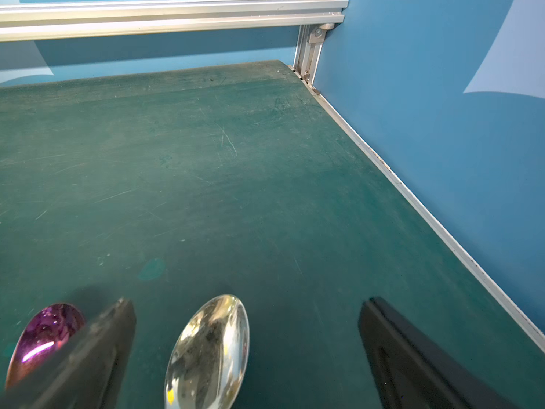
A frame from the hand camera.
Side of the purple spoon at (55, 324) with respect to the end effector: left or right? Left
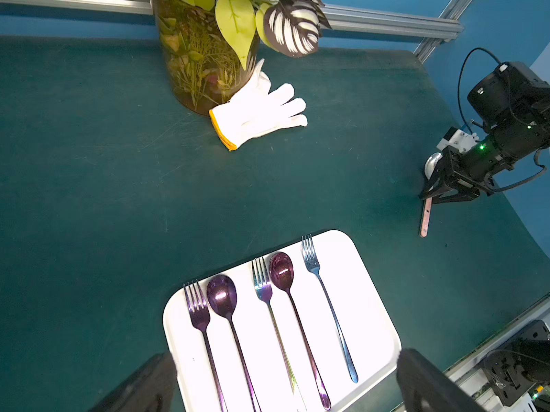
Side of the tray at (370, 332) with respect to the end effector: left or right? Right
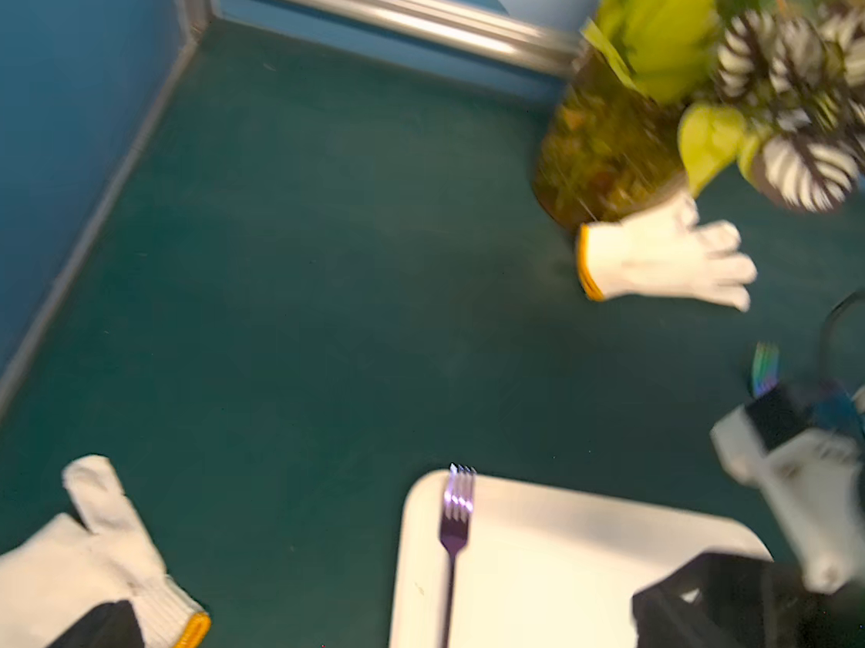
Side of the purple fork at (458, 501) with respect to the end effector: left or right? Right
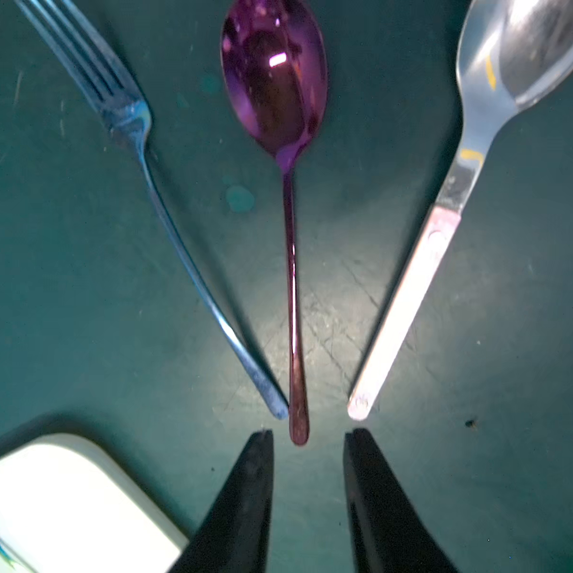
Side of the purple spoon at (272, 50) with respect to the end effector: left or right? Left
